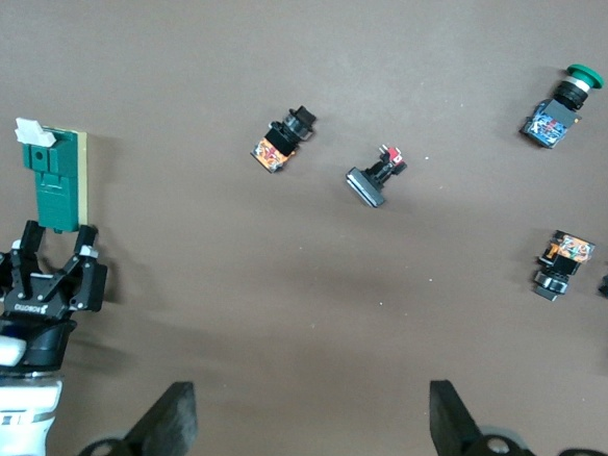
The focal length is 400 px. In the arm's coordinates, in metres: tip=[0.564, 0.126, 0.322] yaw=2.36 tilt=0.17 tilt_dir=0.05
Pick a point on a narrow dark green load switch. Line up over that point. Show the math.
Narrow dark green load switch: pixel (54, 151)
Where the gripper would land: (355, 235)
Gap right in the picture ≈ -0.333 m
Gap up in the picture ≈ 0.102 m
Picture right, in the arm's axes = (cos(yaw), sin(yaw)) = (cos(2.36), sin(2.36)) = (-0.710, 0.704)
Picture up, in the arm's axes = (-sin(yaw), cos(yaw)) = (-0.704, -0.710)
Move = gap right × picture right + gap up × picture up = -0.333 × (-0.710, 0.704) + 0.102 × (-0.704, -0.710) = (0.165, -0.307) m
New position = tip + move = (0.564, 0.126) + (0.165, -0.307) = (0.729, -0.181) m
Distance to move = √(0.165² + (-0.307)²) = 0.349 m
Lined up before moving (within 0.02 m)? 0.349 ≥ 0.02, so no
